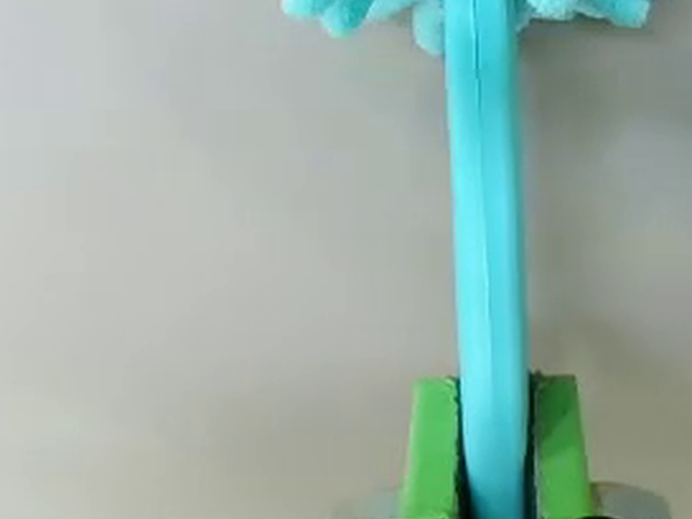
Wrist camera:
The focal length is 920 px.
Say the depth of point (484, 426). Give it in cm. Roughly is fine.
13cm
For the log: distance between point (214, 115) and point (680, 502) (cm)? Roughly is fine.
14cm
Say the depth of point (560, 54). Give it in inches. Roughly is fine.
8in
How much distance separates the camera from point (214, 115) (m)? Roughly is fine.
0.23m
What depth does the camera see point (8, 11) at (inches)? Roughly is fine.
10in
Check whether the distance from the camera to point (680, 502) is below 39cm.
yes
